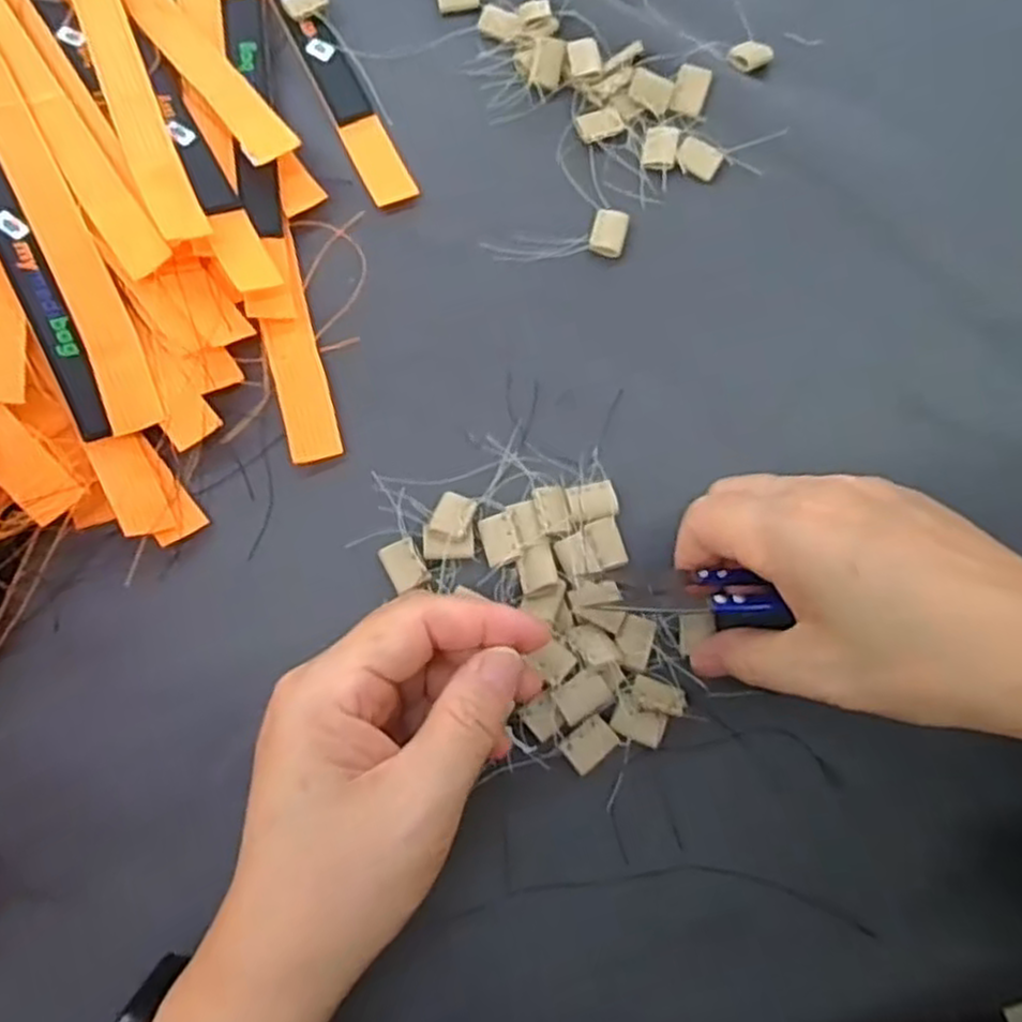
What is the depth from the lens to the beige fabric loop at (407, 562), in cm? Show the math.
Edges: (392, 542), (416, 589)
Physical size across the line of sight ≈ 2.1 cm
Size in the image = sqrt((416 - 392)^2 + (589 - 542)^2) = 53 px
Focal length ≈ 790 px
Depth = focal length * physical size / size in the image = 790 * 2.1 / 53 = 31.3 cm
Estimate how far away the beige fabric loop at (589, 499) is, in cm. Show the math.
Edges: (568, 507), (616, 496)
Physical size across the line of sight ≈ 2.0 cm
Size in the image = sqrt((616 - 568)^2 + (507 - 496)^2) = 49 px
Depth = focal length * physical size / size in the image = 790 * 2.0 / 49 = 32.2 cm
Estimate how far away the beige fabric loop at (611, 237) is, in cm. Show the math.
Edges: (614, 210), (603, 258)
Physical size across the line of sight ≈ 2.2 cm
Size in the image = sqrt((614 - 603)^2 + (258 - 210)^2) = 49 px
Depth = focal length * physical size / size in the image = 790 * 2.2 / 49 = 35.5 cm
